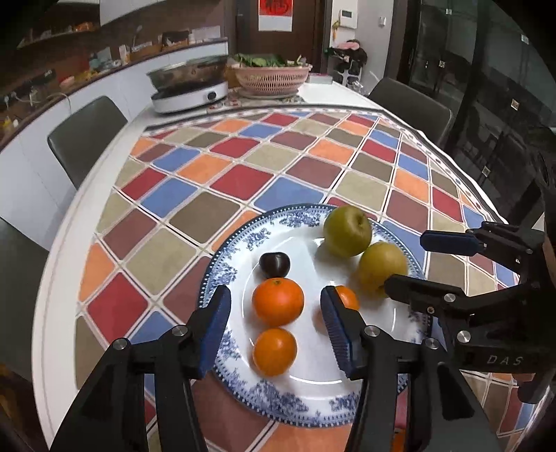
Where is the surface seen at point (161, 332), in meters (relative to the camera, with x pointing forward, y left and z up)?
(0.159, 0.103, -0.087)

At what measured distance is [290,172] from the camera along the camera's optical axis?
11.72 inches

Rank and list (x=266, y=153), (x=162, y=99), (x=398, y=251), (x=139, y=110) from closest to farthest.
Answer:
(x=398, y=251) → (x=266, y=153) → (x=162, y=99) → (x=139, y=110)

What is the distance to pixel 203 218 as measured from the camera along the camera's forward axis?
24.2 centimetres

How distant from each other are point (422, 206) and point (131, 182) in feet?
1.54

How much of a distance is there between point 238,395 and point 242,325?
2.33 inches

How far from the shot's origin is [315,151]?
339mm

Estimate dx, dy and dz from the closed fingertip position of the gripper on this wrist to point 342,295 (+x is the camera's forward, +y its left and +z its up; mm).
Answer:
(25, -52, -11)

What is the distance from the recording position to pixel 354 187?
281 mm

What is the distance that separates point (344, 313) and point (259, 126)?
1.359ft

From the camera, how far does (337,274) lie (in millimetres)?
195

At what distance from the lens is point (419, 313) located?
0.516ft

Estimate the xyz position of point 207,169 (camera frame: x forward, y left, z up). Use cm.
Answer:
(30.4, 10.3, 10.1)

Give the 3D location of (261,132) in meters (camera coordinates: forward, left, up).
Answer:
(0.382, 0.027, 0.202)

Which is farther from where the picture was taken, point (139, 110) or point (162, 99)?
point (139, 110)

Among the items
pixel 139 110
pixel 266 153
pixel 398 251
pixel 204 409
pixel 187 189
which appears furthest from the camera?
pixel 139 110

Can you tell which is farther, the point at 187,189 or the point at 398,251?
the point at 187,189

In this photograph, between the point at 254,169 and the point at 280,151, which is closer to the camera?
the point at 254,169

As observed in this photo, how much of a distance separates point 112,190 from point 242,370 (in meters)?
0.35

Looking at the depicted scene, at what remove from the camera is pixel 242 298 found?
0.18 metres

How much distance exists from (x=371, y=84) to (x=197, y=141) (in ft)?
6.17

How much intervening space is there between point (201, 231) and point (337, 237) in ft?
0.48

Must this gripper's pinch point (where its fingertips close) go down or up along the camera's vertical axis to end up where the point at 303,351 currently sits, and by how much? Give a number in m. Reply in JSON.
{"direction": "down", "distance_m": 0.057}

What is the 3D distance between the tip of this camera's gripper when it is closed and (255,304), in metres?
0.03

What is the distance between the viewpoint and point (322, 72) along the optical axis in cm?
164.2

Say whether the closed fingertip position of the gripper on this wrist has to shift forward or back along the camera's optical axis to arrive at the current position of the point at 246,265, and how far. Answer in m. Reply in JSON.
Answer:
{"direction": "forward", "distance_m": 0.065}

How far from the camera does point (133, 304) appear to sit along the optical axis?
0.567 feet
